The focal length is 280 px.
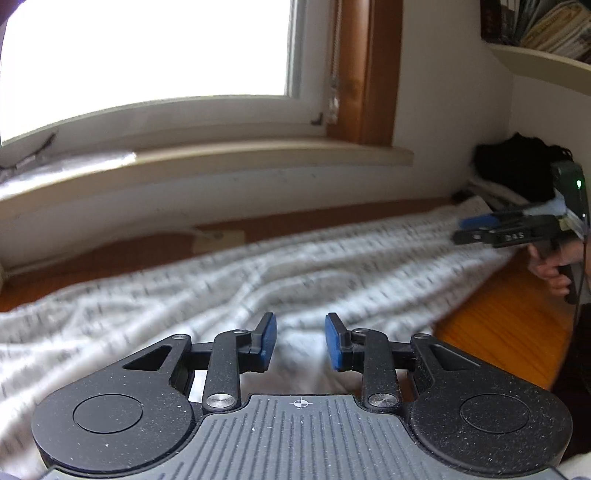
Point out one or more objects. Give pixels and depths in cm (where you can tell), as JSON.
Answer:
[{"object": "pale card", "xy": [218, 236], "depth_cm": 34.4}, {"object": "window sill", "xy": [222, 162]}, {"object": "wooden table", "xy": [502, 332], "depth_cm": 22.1}, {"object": "white patterned garment", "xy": [296, 265], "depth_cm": 26.9}, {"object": "shelf", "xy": [539, 62]}]

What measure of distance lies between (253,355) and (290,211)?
359mm

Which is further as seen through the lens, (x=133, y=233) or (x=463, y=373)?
(x=133, y=233)

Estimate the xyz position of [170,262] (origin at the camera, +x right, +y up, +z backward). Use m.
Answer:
(-0.148, -0.009, -0.284)

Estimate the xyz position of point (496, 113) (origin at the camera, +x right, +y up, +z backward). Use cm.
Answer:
(56.7, 41.2, -59.6)

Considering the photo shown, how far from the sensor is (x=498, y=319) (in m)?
0.238

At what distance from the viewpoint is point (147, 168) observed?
265 mm

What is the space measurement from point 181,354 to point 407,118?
52.4cm

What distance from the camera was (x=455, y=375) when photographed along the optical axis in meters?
0.063

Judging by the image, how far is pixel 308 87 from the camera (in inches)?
17.26

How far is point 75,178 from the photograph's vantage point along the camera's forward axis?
0.727 feet

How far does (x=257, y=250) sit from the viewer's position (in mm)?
306

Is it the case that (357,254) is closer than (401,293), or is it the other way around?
(401,293)

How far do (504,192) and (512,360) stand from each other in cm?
54.2

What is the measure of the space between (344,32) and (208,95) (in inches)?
10.29

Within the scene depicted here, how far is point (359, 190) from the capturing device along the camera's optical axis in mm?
480

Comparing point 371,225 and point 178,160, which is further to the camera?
point 371,225

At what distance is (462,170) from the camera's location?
620 millimetres
